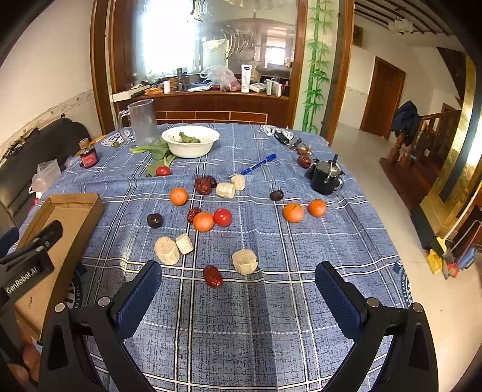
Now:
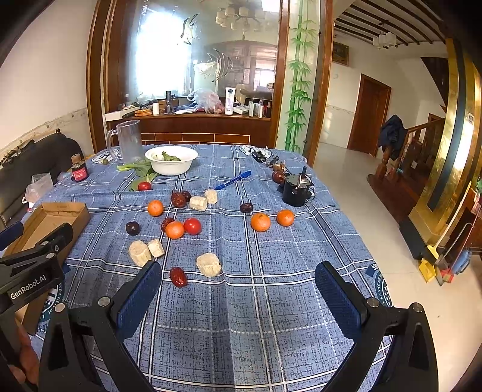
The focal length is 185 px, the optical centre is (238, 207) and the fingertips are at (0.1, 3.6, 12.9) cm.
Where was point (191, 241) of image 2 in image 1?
[222, 234]
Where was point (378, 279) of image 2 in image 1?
[403, 276]
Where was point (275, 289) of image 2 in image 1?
[312, 286]
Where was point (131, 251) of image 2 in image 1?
[157, 250]
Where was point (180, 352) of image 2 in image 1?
[220, 358]
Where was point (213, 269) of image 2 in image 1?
[251, 267]
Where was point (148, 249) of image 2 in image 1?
[177, 246]
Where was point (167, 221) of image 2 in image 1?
[194, 212]
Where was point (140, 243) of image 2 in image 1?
[166, 239]
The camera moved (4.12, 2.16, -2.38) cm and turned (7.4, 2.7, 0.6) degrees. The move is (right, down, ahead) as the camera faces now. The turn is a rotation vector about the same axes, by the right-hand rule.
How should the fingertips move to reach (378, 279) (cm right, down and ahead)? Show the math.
In image 1: (403, 276)
Lens distortion: too large to triangulate
Depth by eye ≈ 22.6 cm
Right of the camera ≈ 23.5 cm
Down from the camera ≈ 11.9 cm
From the fingertips = (right, down, depth) − fingertips = (23.5, 11.9, 22.6) − (0.1, 3.6, 12.9) = (23.4, 8.3, 9.7) cm
Between the fingers? no
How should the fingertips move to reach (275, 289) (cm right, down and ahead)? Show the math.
In image 1: (312, 286)
Lens distortion: too large to triangulate
Depth by eye ≈ 23.8 cm
Right of the camera ≈ 5.3 cm
Down from the camera ≈ 11.5 cm
From the fingertips = (right, down, depth) − fingertips = (5.3, 11.5, 23.8) − (0.1, 3.6, 12.9) = (5.2, 7.9, 10.9) cm
Between the fingers? no
